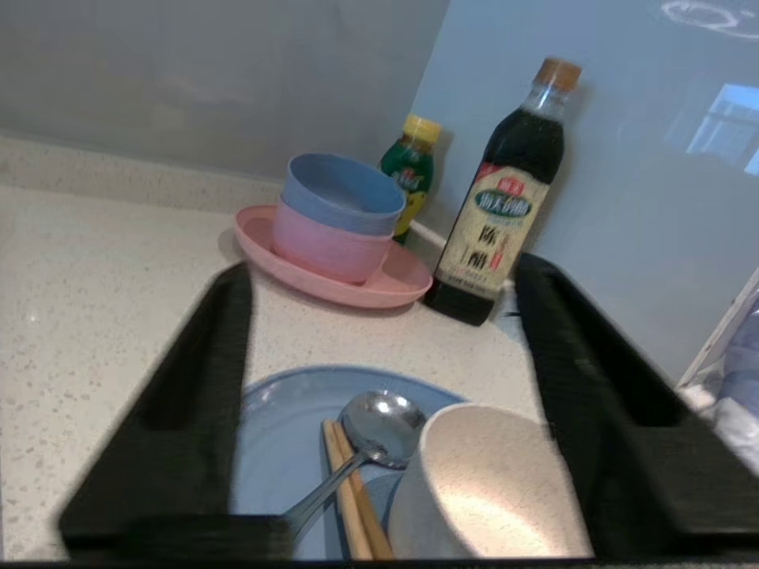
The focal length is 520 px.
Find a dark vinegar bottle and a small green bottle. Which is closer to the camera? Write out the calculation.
Dark vinegar bottle: pixel (523, 151), depth ≈ 45.6 cm
Small green bottle: pixel (408, 160), depth ≈ 58.8 cm
Comparison: 45.6 < 58.8
Closer: dark vinegar bottle
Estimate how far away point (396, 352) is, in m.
0.415
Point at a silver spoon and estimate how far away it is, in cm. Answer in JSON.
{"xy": [383, 420], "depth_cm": 28.1}
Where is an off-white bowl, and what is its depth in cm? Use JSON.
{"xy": [485, 504], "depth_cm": 24.4}
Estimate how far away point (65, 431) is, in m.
0.232
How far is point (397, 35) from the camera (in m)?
0.586
